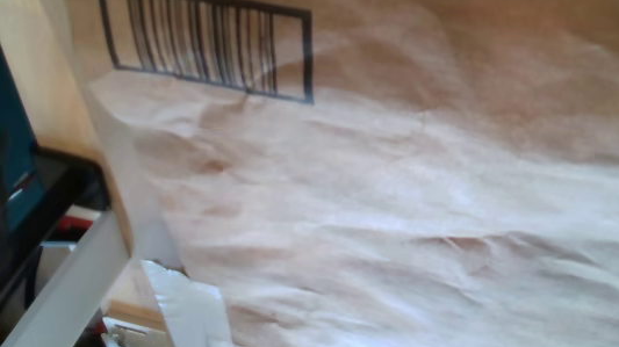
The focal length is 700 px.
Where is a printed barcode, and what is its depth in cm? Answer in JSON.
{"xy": [238, 44], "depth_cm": 23.3}
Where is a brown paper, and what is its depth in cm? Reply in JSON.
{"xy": [411, 141], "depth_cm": 24.7}
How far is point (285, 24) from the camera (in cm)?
22.4
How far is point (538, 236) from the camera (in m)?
0.285
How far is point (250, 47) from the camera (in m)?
0.233
